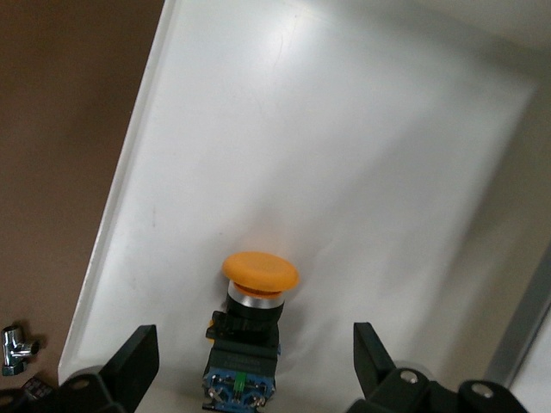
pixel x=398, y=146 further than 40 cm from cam no
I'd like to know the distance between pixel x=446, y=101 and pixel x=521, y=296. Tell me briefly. About 12.2 cm.
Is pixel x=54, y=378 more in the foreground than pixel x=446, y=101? no
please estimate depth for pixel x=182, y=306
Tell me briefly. Roughly 19.0 cm.
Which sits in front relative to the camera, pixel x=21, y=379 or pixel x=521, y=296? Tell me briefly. It's pixel x=521, y=296.
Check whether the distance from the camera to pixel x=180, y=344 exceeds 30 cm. no
